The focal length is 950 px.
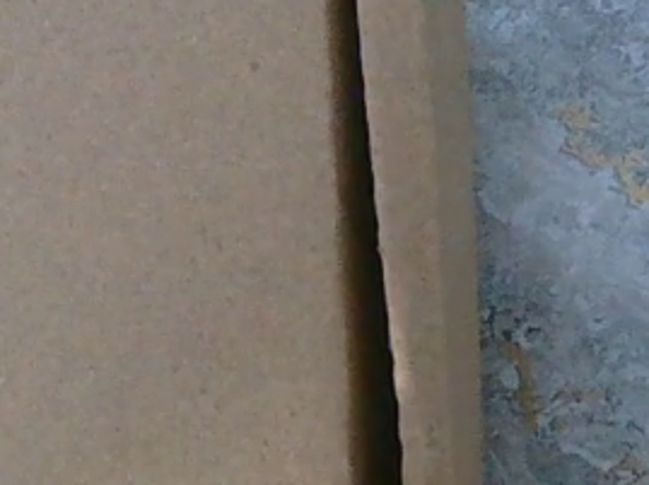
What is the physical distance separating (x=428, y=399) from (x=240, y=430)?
19mm

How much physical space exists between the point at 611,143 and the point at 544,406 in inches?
1.40

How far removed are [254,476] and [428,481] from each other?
0.058 ft

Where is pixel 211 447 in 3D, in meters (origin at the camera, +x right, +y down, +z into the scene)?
(-0.012, 0.021, 0.095)

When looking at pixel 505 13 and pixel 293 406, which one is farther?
pixel 505 13

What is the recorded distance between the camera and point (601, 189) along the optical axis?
0.405 ft

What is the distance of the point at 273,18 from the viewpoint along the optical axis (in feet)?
0.323

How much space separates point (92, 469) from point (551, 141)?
72 millimetres

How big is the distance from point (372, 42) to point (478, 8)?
1.66 inches

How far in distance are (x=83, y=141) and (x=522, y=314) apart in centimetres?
6.0

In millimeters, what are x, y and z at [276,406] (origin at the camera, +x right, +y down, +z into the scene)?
(-5, 16, 93)

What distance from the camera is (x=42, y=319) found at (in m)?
0.103

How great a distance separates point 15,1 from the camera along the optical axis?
10.8 centimetres

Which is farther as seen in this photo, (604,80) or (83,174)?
(604,80)

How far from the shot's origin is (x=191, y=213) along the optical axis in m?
0.099

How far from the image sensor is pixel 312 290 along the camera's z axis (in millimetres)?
94

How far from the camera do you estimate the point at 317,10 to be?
0.318ft

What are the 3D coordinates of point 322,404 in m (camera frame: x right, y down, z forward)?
(0.000, 0.016, 0.092)

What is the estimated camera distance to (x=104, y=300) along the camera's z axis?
101 mm

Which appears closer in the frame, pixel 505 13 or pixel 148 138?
pixel 148 138

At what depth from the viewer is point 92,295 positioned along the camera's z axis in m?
0.101
